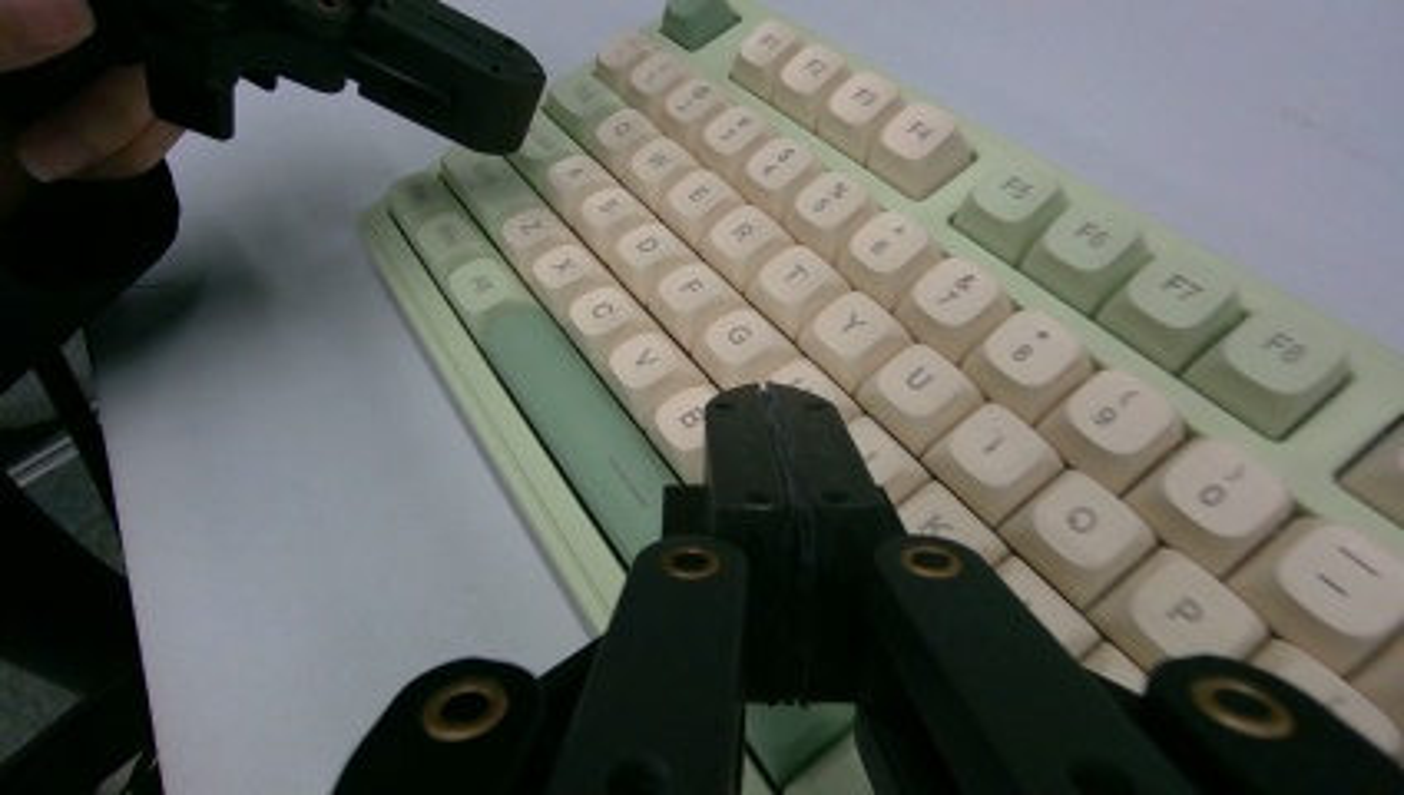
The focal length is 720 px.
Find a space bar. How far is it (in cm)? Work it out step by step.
Position in the image: (601, 452)
Edges: (546, 449), (615, 403)
Size in pixels = sqrt((615 - 546)^2 + (449 - 403)^2) = 83 px
True size: about 1.8 cm
Depth = focal length * true size / size in pixels = 720 * 1.8 / 83 = 15.6 cm
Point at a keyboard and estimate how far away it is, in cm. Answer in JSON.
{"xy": [753, 223], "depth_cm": 17.0}
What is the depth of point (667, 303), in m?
0.164
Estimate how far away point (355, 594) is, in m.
0.171
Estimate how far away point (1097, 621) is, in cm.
11.4
